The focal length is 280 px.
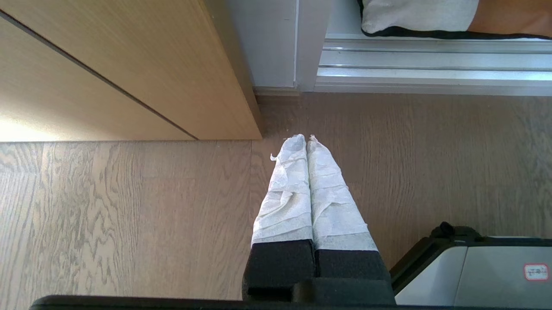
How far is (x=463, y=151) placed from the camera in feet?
2.144

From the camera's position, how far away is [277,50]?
1.535 feet

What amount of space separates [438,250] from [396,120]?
357 millimetres

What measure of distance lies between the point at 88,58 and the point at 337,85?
1.665 feet

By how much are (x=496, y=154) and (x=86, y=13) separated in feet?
2.620

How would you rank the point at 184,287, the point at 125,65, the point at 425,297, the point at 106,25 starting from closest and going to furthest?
1. the point at 106,25
2. the point at 125,65
3. the point at 425,297
4. the point at 184,287

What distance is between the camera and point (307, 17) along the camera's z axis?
394 mm

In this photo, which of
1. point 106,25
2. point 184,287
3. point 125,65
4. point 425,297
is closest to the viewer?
point 106,25

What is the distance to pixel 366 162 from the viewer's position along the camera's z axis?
0.657 meters

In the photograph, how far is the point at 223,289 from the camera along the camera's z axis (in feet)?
2.024

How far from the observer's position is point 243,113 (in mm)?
458

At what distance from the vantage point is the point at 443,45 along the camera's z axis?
61.6 centimetres

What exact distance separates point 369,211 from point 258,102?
36.8cm

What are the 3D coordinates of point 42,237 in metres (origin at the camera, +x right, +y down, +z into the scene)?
(-0.547, 0.182, 0.637)

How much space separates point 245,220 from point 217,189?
9.6 cm

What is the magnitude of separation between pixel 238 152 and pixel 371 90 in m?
0.352

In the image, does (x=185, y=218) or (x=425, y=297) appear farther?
(x=185, y=218)

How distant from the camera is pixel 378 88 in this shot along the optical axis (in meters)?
0.664

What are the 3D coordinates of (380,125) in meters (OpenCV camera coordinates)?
(0.246, -0.079, 0.669)

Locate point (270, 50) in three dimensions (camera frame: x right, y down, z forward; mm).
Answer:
(-13, -182, 467)

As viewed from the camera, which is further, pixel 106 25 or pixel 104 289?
pixel 104 289

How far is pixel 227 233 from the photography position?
63.5 cm
